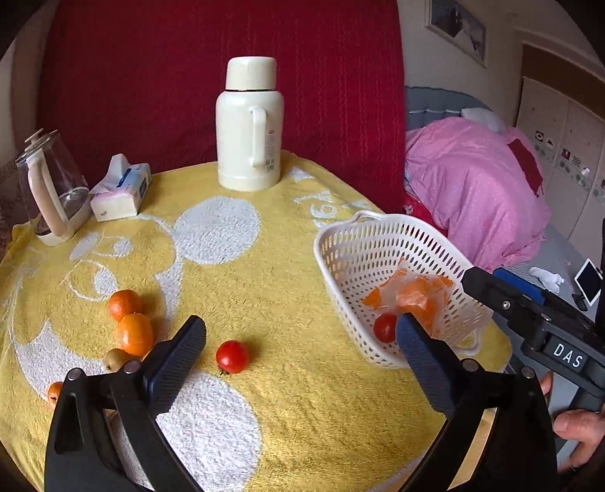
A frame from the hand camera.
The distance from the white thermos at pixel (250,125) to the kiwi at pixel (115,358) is 362 mm.
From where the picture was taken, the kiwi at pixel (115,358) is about 144 mm away.
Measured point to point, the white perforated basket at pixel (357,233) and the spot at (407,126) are 1381 mm apart.
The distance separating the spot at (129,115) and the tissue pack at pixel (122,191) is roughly 599 mm.
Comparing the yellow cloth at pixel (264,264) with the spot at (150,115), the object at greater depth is the spot at (150,115).
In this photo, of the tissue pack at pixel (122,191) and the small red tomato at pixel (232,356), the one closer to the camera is the small red tomato.
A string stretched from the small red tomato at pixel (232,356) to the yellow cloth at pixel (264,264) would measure 131 mm.
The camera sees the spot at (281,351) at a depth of 204 mm.
